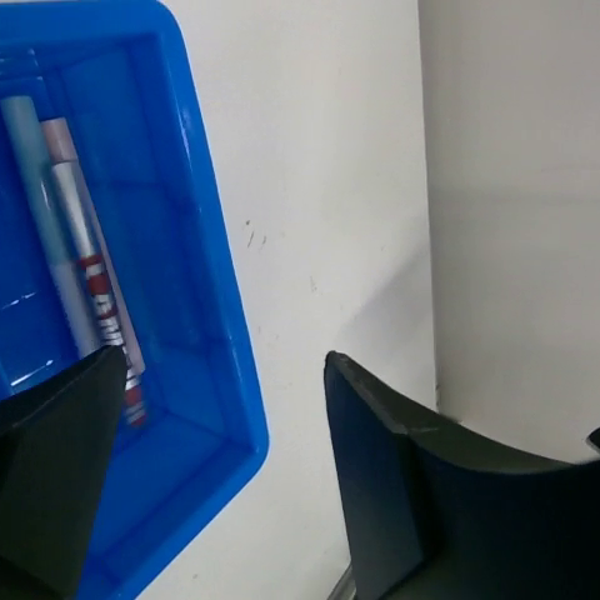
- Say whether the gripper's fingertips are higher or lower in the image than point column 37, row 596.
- higher
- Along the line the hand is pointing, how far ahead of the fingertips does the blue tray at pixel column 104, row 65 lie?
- 10.6 centimeters
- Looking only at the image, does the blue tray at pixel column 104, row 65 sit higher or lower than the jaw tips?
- higher
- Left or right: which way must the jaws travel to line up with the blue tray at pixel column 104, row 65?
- left
